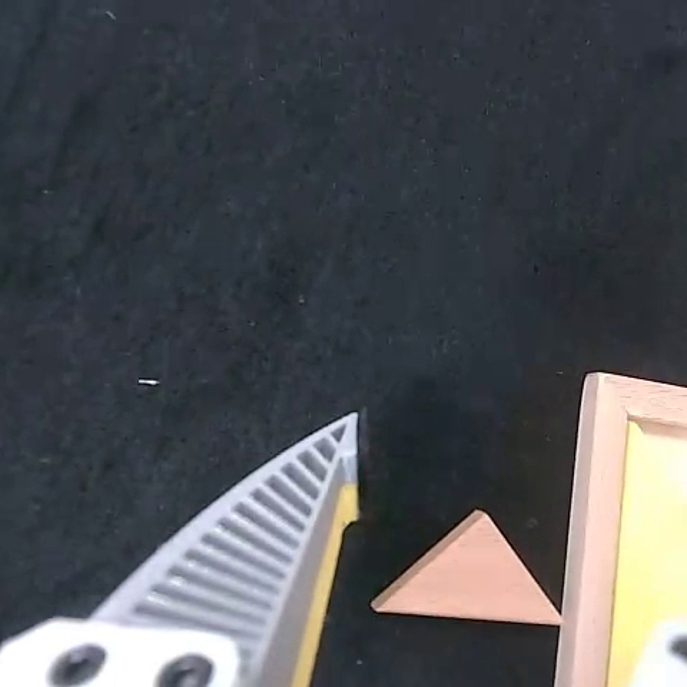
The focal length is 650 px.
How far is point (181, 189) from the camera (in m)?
0.161
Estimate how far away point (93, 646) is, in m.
0.072
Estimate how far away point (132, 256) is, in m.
0.156
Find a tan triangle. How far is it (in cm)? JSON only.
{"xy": [470, 580], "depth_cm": 16.0}
